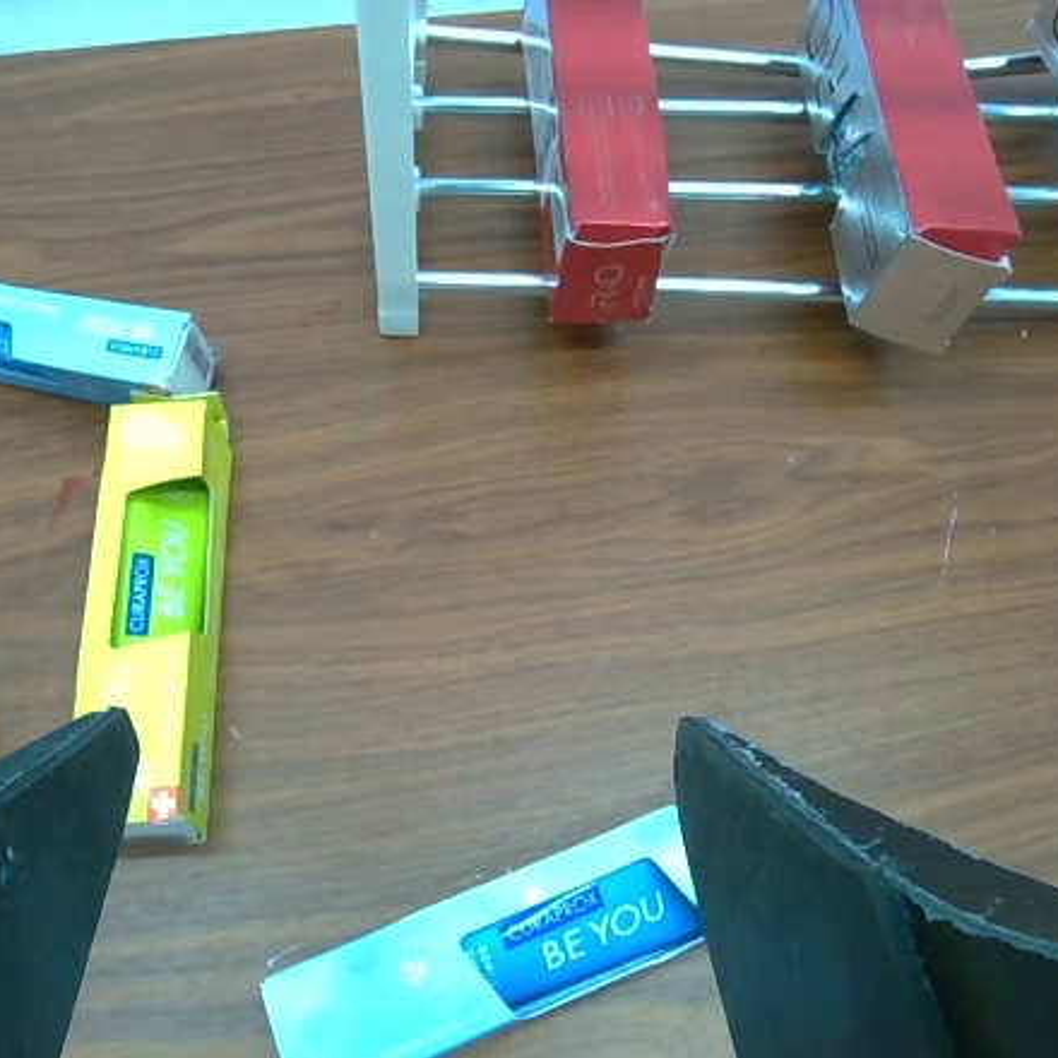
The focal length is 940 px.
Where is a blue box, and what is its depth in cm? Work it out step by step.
Location: (525, 943)
Opposite edges: (457, 894), (513, 1025)
Span in pixels = √((513 - 457)² + (1025 - 894)²) = 142 px
Physical span ≈ 3.8 cm
Distance from the camera = focal length · physical span / span in pixels = 940 · 3.8 / 142 = 25.2 cm
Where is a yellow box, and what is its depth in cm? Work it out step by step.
Location: (145, 648)
Opposite edges: (85, 611), (220, 620)
Span in pixels = √((220 - 85)² + (620 - 611)²) = 135 px
Physical span ≈ 4.6 cm
Distance from the camera = focal length · physical span / span in pixels = 940 · 4.6 / 135 = 32.0 cm
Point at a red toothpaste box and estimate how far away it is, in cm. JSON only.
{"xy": [599, 155], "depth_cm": 35.1}
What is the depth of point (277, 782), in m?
0.32
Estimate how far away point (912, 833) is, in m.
0.10
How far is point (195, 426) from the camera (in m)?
0.34
